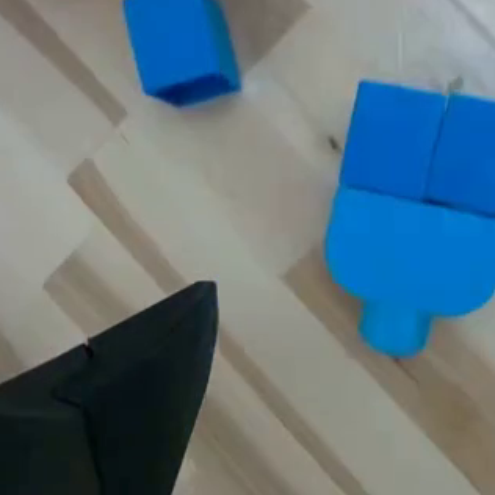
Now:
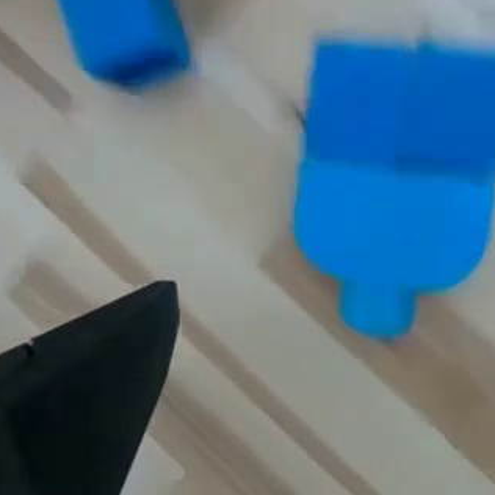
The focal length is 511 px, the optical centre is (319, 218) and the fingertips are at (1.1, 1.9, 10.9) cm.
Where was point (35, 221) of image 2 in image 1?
[78, 223]
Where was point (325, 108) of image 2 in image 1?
[362, 143]
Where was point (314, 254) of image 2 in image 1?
[342, 275]
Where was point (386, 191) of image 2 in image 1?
[412, 224]
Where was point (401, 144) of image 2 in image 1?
[429, 183]
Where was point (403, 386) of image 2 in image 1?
[409, 402]
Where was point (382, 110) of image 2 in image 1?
[415, 150]
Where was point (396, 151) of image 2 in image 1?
[424, 189]
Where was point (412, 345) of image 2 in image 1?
[421, 365]
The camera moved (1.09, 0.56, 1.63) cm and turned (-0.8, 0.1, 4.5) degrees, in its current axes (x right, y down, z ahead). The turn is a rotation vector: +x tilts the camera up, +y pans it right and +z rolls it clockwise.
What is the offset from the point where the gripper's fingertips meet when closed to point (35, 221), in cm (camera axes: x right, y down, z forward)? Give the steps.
Match in image 1: (78, 223)
Lens distortion: small
Without the rotation = (78, 223) rotated by (0.8, -0.1, -4.5) degrees = (78, 235)
Disparity in x = 78 − 35 = 43 px
Pixels from centre = 78 − 319 = -241 px
Depth = (focal length × move right − pixels from centre × move ahead) / disparity = (511 × 1.09 − (-241) × 1.63) / 43 = (556.99 − (-392.83)) / 43 = 949.82 / 43 = 22.1 cm
Right of the camera = (x − centre x) × depth / focal length = (35 − 319) × 22.1 / 511 = -12.3 cm
Down from the camera = (y − centre y) × depth / focal length = (221 − 218) × 22.1 / 511 = 0.1 cm
From the fingertips = (right, down, depth) − fingertips = (-12.3, 0.1, 22.1) − (1.1, 1.9, 10.9) = (-13.4, -1.8, 11.2) cm
Between the fingers? no
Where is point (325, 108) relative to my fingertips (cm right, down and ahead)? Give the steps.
Match in image 1: (362, 143)
Lens distortion: small
Without the rotation = (362, 143) rotated by (0.8, -0.1, -4.5) degrees = (355, 133)
Disparity in x = 355 − 325 = 30 px
Pixels from centre = 355 − 319 = 36 px
Depth = (focal length × move right − pixels from centre × move ahead) / disparity = (511 × 1.09 − 36 × 1.63) / 30 = (556.99 − 58.68) / 30 = 498.31 / 30 = 16.6 cm
Right of the camera = (x − centre x) × depth / focal length = (325 − 319) × 16.6 / 511 = 0.2 cm
Down from the camera = (y − centre y) × depth / focal length = (108 − 218) × 16.6 / 511 = -3.6 cm
From the fingertips = (right, down, depth) − fingertips = (0.2, -3.6, 16.6) − (1.1, 1.9, 10.9) = (-0.9, -5.5, 5.7) cm
Between the fingers? no
